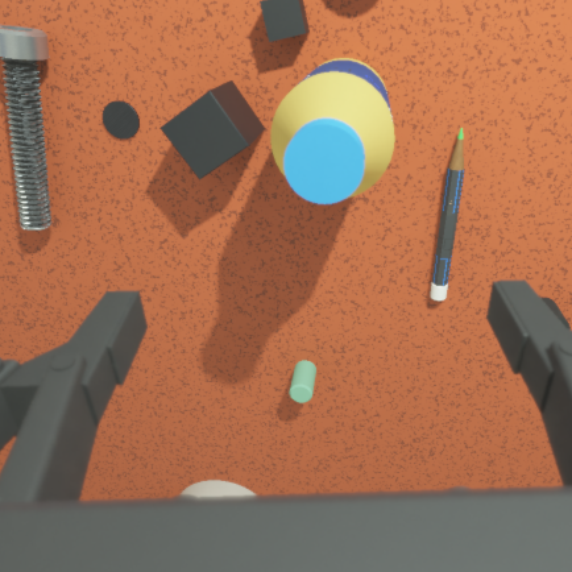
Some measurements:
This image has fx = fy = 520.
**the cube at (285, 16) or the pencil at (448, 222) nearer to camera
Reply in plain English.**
Weighing the cube at (285, 16) against the pencil at (448, 222) for camera distance, the nearer is the cube.

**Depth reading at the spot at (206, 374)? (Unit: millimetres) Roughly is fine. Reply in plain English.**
The depth of the spot at (206, 374) is 424 millimeters.

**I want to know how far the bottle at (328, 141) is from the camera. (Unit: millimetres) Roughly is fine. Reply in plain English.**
The camera sees the bottle at (328, 141) at a depth of 184 millimeters.

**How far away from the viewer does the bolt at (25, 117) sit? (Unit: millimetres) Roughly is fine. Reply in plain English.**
In this image, the depth of the bolt at (25, 117) is roughly 320 millimeters.

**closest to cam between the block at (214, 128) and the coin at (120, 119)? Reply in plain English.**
Looking at the block at (214, 128) and the coin at (120, 119), what sits nearer the lens is the block.

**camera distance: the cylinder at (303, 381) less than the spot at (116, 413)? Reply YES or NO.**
YES

